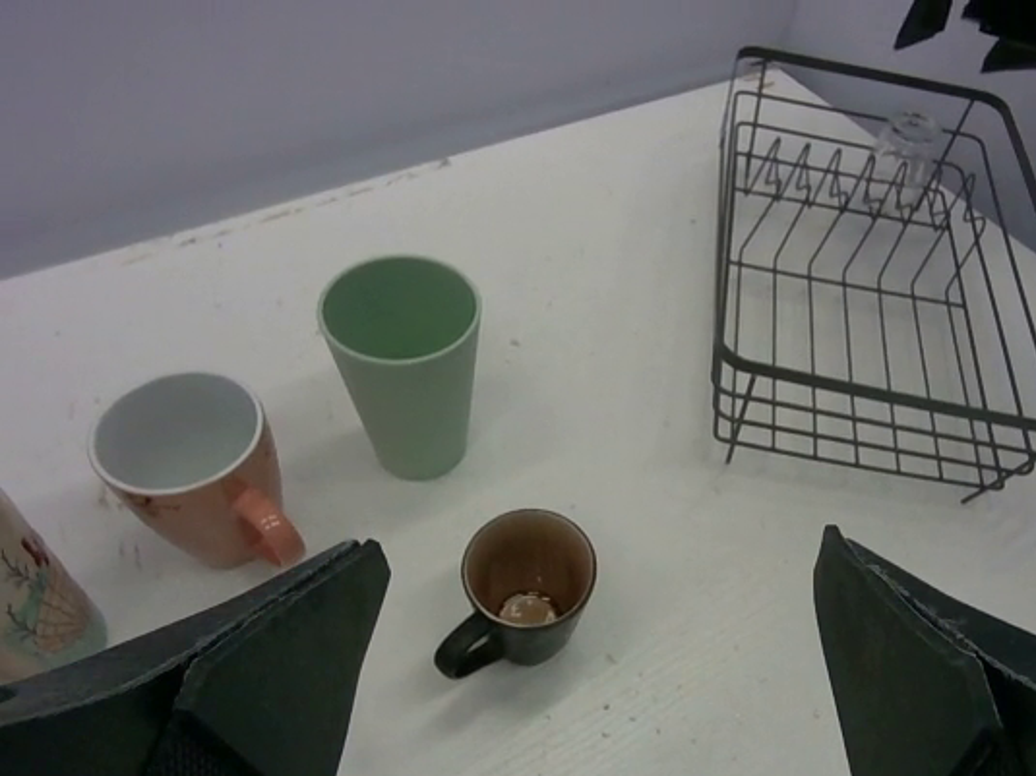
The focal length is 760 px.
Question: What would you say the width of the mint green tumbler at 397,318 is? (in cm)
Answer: Best guess: 7.1 cm.

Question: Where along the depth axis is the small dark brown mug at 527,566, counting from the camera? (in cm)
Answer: I'd estimate 43.2 cm.

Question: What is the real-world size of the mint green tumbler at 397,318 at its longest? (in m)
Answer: My estimate is 0.138 m.

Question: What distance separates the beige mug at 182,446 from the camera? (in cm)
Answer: Depth: 41.8 cm.

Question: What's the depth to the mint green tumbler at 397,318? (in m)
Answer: 0.462 m or so.

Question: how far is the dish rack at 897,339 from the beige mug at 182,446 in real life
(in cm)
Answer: The distance is about 53.0 cm.

